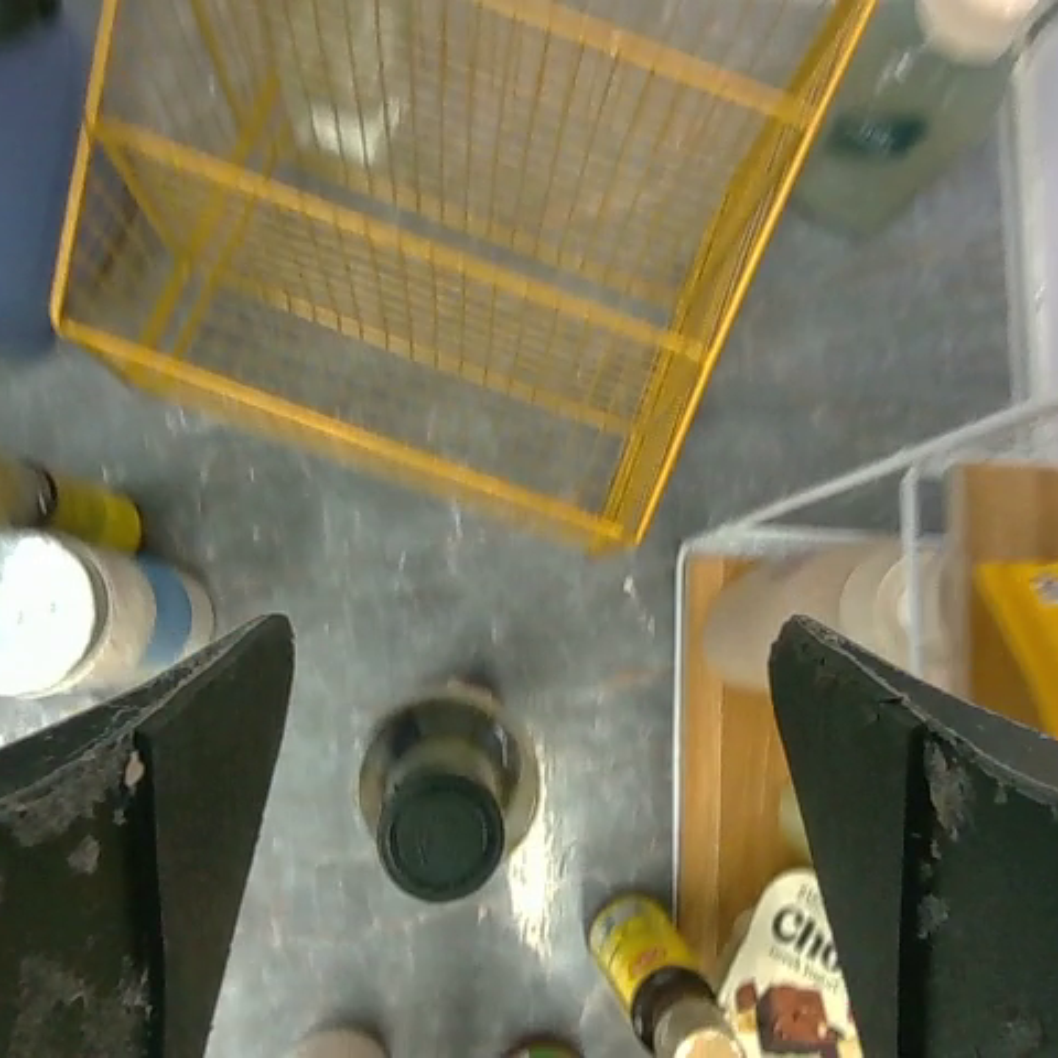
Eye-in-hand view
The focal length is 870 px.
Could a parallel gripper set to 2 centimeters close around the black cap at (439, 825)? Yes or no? no
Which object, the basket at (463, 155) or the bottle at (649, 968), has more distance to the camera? Probably the basket.
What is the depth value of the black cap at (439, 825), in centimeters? It's about 20.8 centimeters away.
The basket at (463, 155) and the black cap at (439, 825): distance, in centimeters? Close to 41.1 centimeters.
